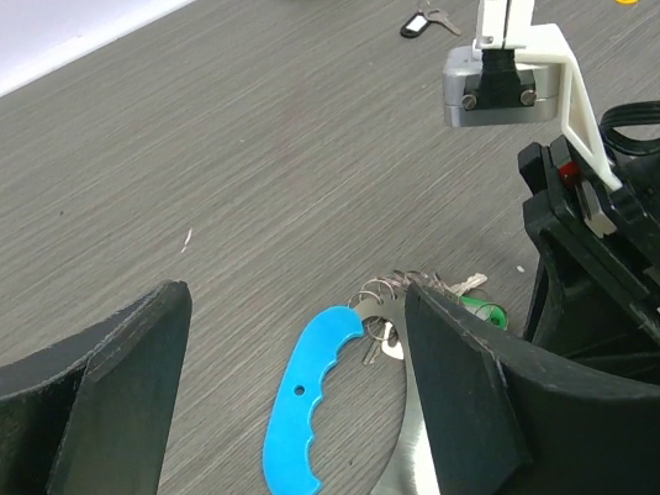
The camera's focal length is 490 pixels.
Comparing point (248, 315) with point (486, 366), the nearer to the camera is point (486, 366).
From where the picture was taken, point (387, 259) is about 33.8 centimeters away.
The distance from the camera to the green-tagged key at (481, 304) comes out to 30.9 centimeters.
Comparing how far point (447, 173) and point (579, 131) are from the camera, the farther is point (447, 173).
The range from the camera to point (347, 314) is 30.6 centimeters.
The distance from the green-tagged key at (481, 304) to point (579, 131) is 15.7 centimeters.
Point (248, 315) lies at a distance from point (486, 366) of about 25.0 centimeters.
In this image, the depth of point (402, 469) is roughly 26.0 centimeters.
